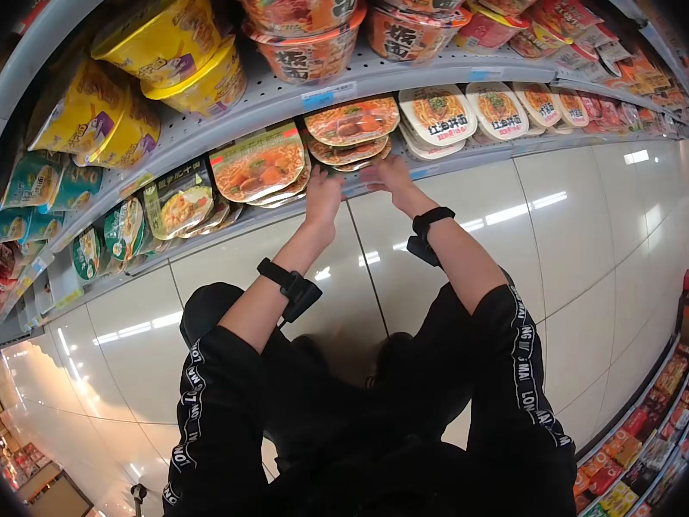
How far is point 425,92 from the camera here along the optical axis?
426mm

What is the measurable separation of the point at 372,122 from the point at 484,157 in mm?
422

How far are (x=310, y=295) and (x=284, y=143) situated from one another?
240 millimetres

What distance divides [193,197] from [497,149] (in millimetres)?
738

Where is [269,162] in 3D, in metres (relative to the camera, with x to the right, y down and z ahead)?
(-0.116, -0.149, 0.381)

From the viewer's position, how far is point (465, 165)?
2.057 ft

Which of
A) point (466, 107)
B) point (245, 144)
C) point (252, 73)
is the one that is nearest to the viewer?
point (252, 73)

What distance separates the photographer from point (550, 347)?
74.9cm

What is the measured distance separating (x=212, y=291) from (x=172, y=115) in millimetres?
292

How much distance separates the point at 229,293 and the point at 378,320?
48.9cm

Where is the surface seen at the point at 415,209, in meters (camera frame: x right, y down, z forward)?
(0.115, -0.079, 0.413)

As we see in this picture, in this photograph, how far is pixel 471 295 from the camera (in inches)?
13.40

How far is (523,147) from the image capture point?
1.966ft

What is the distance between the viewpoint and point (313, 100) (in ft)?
1.045

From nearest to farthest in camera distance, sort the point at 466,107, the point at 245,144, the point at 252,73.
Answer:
the point at 252,73, the point at 245,144, the point at 466,107

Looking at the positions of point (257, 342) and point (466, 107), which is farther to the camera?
point (466, 107)

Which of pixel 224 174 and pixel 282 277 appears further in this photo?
pixel 224 174

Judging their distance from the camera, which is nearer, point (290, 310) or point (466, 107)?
point (290, 310)

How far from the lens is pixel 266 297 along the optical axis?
32.5 centimetres

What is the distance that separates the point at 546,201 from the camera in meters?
3.515

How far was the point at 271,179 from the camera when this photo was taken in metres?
0.381

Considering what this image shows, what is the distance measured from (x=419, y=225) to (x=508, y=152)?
0.472 metres

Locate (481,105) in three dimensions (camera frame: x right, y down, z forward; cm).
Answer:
(29.0, -32.2, 43.2)
